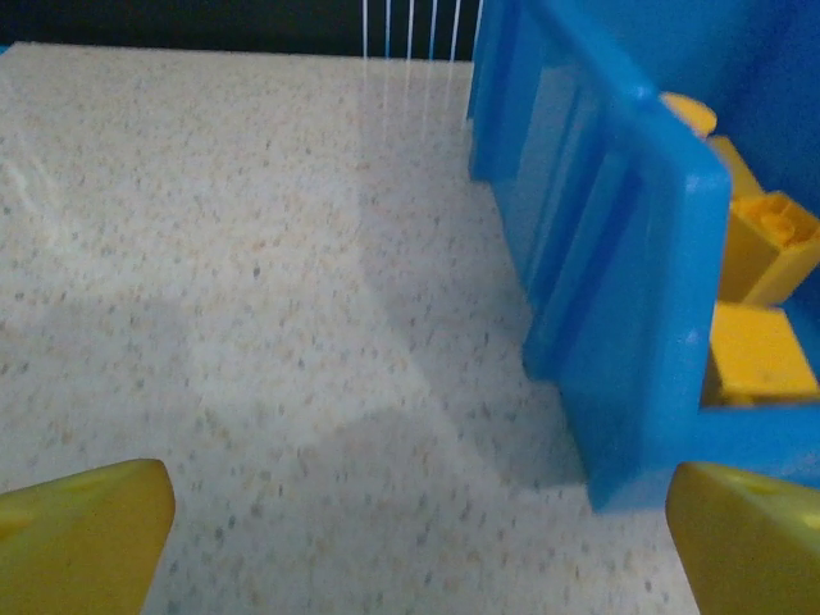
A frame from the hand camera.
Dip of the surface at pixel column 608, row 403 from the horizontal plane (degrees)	84
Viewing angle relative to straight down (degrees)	42
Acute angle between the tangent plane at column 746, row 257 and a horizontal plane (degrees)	87
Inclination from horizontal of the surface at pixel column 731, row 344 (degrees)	2
